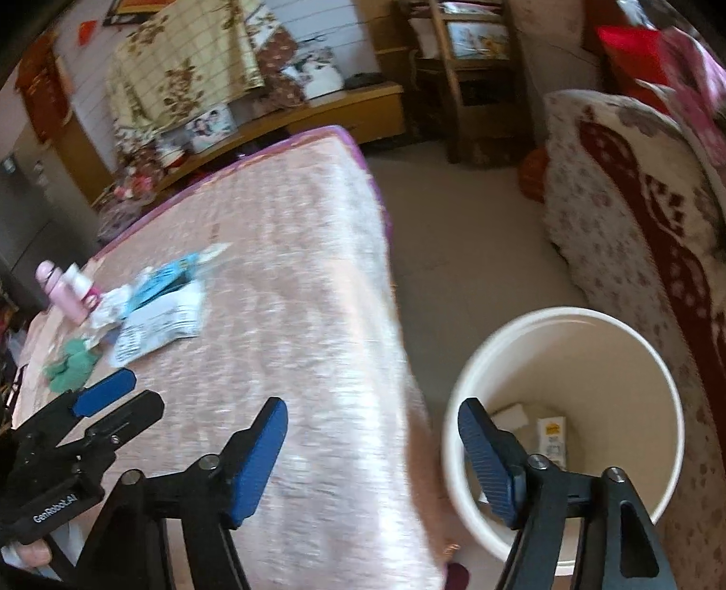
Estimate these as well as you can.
Query: I'd like the distance from the camera to point column 196, row 112. Round it.
Result: ~46 inches
Query: how much deeper in the frame is point column 438, row 162 than point column 324, row 536
Round it.
Result: ~46 inches
Query: How distant is point column 528, row 308 from point column 216, row 100? Round it.
Result: ~66 inches
Query: How far away does point column 322, row 484 sit from the point where this was shot? Round it.
Result: ~6 inches
Query: Distance from camera to point column 216, row 100 minus distance to point column 528, row 308: what is it? Round it.
Result: ~19 inches
